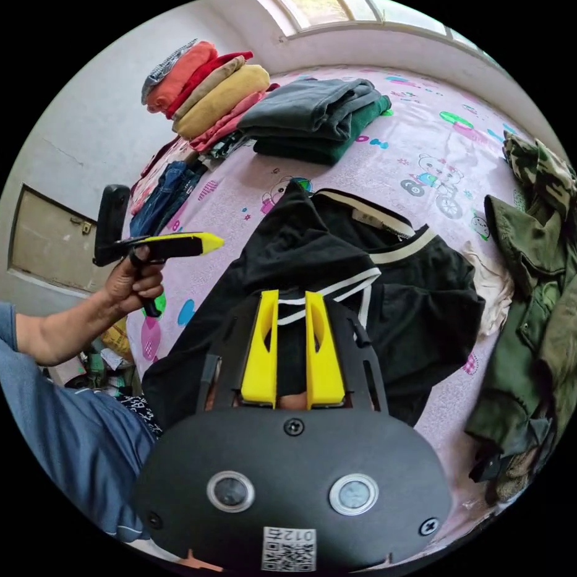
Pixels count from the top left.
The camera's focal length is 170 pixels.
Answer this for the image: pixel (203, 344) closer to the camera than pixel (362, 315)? no
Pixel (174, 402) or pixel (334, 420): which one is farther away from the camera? pixel (174, 402)
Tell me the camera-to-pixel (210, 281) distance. 406 mm
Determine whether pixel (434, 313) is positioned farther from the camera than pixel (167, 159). no
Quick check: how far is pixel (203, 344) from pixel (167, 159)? 1459 mm
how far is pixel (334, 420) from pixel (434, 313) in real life 250 mm
